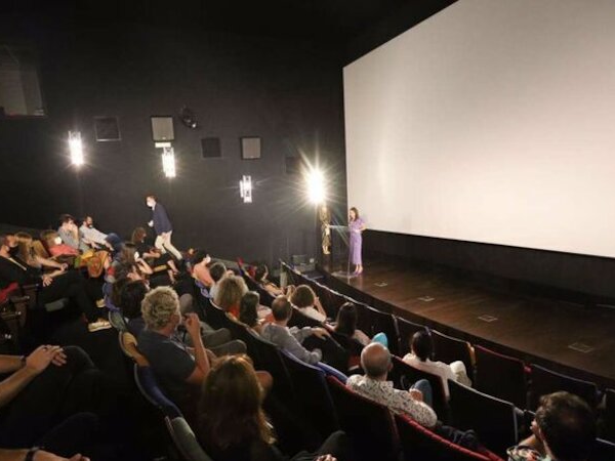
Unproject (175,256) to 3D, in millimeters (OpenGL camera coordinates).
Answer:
(-2448, -483, -6791)

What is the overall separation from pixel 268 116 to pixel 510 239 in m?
5.57

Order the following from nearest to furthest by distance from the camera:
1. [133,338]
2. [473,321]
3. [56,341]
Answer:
[133,338] < [56,341] < [473,321]

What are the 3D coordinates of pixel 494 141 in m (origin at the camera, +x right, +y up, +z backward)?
(2.72, 1.30, -5.81)

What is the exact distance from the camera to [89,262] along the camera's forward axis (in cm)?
524

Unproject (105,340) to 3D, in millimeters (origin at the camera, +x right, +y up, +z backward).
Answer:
(-2147, -1167, -3818)

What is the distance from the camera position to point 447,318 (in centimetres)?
493

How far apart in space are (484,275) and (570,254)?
4.52ft

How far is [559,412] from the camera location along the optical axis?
1.51 metres

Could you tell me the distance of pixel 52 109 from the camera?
256 inches

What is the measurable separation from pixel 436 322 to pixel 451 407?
2606 mm

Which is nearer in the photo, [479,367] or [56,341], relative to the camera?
[479,367]

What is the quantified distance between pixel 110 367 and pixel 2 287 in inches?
83.2

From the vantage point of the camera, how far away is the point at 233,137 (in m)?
8.31

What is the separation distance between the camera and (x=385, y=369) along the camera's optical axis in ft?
6.66

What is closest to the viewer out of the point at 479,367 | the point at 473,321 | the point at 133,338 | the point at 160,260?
the point at 133,338

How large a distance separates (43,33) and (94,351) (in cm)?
606

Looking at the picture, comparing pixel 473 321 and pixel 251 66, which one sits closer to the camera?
pixel 473 321

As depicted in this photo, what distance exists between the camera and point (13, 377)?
5.44 feet

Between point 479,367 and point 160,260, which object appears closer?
point 479,367

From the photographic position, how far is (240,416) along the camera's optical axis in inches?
56.1

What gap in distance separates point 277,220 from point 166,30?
15.2 feet

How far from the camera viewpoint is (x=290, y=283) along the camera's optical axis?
6066mm
